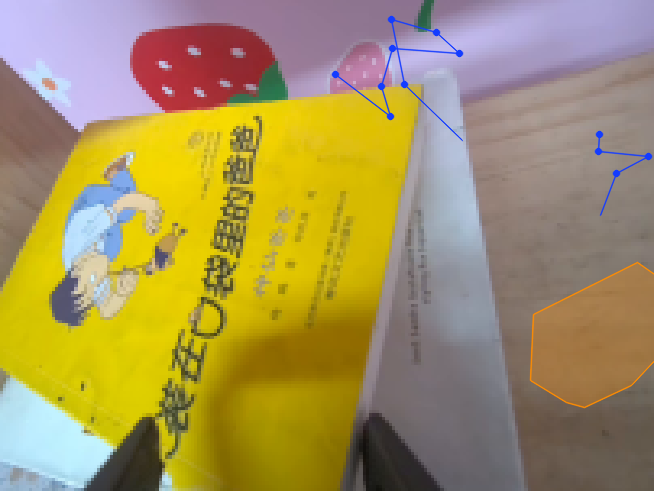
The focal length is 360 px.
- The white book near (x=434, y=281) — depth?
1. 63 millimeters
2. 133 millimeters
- 2.
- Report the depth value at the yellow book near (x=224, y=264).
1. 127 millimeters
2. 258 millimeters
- 1.
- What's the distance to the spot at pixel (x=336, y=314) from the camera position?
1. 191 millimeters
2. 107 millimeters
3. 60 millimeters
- 2.
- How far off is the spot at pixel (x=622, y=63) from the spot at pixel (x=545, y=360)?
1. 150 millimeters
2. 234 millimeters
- 1.
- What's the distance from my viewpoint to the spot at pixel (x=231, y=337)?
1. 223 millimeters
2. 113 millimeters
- 2.
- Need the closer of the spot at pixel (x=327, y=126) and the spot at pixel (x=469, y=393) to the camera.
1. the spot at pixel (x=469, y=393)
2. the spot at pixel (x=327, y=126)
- 1.
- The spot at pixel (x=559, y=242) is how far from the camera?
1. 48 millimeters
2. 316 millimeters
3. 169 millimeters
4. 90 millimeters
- 3.
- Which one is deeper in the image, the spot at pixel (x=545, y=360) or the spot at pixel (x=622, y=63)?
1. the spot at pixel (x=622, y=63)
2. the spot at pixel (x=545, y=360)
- 1.
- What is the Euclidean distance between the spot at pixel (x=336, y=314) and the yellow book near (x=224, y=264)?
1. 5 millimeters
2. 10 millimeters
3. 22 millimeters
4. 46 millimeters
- 4.
